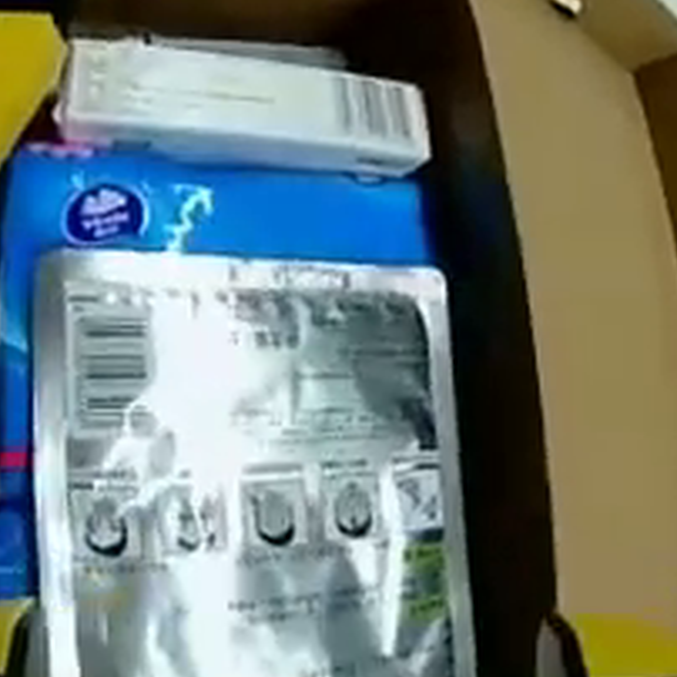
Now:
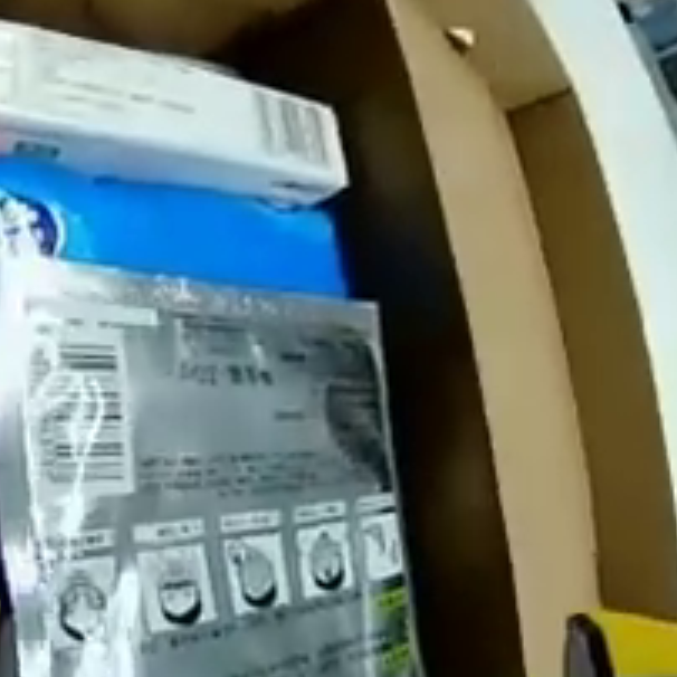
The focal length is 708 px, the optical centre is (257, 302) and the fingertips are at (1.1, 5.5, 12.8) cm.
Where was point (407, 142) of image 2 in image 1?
[481, 116]
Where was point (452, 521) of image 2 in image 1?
[496, 481]
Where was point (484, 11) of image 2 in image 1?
out of view
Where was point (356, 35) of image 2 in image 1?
[442, 14]
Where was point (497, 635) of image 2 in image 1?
[525, 597]
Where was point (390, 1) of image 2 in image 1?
out of view
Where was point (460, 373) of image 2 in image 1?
[518, 336]
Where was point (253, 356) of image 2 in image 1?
[285, 323]
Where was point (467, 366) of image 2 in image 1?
[524, 330]
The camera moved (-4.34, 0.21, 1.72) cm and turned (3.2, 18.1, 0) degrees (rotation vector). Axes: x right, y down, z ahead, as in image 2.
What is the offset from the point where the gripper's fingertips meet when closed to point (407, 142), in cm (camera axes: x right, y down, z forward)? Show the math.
In image 1: (481, 116)
Lens distortion: significant, but it mostly cancels in the depth
With the camera's turn undone = (481, 116) rotated by (-3.2, -18.1, 0) degrees = (249, 166)
Parallax in x = 249 - 407 = -158 px
Pixels from centre = 249 - 257 = -8 px
Depth = (focal length * move right - pixels from centre * move ahead) / parallax = (708 * (-4.34) - (-8) * 1.72) / (-158) = (-3072.72 - (-13.76)) / (-158) = -3058.96 / (-158) = 19.4 cm
Right of the camera = (x - centre x) * depth / focal length = (407 - 257) * 19.4 / 708 = 4.1 cm
Down from the camera = (y - centre y) * depth / focal length = (142 - 302) * 19.4 / 708 = -4.4 cm
From the fingertips = (right, down, depth) - fingertips = (4.1, -4.4, 19.4) - (1.1, 5.5, 12.8) = (3.0, -9.9, 6.6) cm
Would the fingertips close on that exact spot? no
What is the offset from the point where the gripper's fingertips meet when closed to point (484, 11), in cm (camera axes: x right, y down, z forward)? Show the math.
In image 1: out of view, so can't triangulate
Depth by eye ~ 26.2 cm
Right of the camera ~ 9.3 cm
Down from the camera ~ -11.9 cm
From the fingertips = (right, down, depth) - fingertips = (9.3, -11.9, 26.2) - (1.1, 5.5, 12.8) = (8.2, -17.4, 13.4) cm
Would the fingertips close on that exact spot? no
